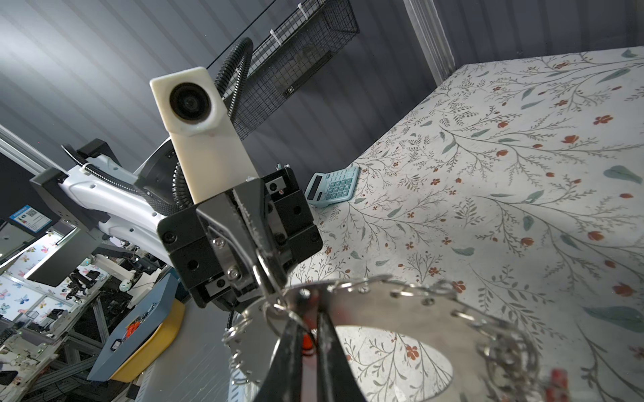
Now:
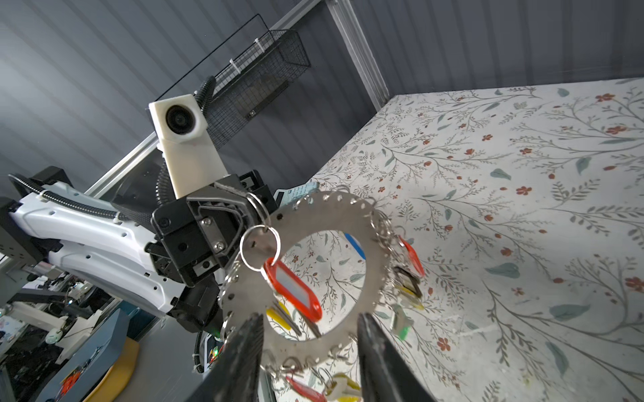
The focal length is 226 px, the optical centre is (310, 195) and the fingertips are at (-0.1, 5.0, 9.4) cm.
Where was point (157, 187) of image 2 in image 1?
[174, 181]
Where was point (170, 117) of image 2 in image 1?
[176, 99]
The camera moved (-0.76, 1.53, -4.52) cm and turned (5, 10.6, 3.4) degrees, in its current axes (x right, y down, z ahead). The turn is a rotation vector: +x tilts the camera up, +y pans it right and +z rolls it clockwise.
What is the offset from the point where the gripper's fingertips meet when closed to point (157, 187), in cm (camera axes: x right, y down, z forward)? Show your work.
Same point in image 1: (174, 181)
Lens distortion: small
With the camera's turn undone = (174, 181) rotated by (-5, -10.6, -3.4) degrees = (109, 211)
Disparity in x = 109 - 157 = -48 px
Pixels from centre = 109 - 310 = -201 px
Depth = (focal length * move right - pixels from centre * move ahead) / disparity = (226 * (-0.76) - (-201) * (-4.52)) / (-48) = (-171.76 - 908.52) / (-48) = -1080.28 / (-48) = 22.5 cm
Right of the camera = (x - centre x) * depth / focal length = (157 - 310) * 22.5 / 226 = -15.2 cm
Down from the camera = (y - centre y) * depth / focal length = (187 - 195) * 22.5 / 226 = -0.8 cm
Offset = (right, down, depth) - fingertips = (-15.2, -0.8, 22.5) - (-0.1, 5.0, 9.4) = (-15.1, -5.8, 13.1) cm
Between the fingers? no
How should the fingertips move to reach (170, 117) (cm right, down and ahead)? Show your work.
Same point in image 1: (176, 99)
Lens distortion: small
With the camera's turn undone = (176, 99) rotated by (-5, -10.6, -3.4) degrees = (112, 120)
Disparity in x = 112 - 170 = -58 px
Pixels from centre = 112 - 310 = -198 px
Depth = (focal length * move right - pixels from centre * move ahead) / disparity = (226 * (-0.76) - (-198) * (-4.52)) / (-58) = (-171.76 - 894.96) / (-58) = -1066.72 / (-58) = 18.4 cm
Right of the camera ≈ -11.4 cm
Down from the camera ≈ -6.0 cm
Offset = (right, down, depth) - fingertips = (-11.4, -6.0, 18.4) - (-0.1, 5.0, 9.4) = (-11.3, -11.0, 9.0) cm
Between the fingers? no
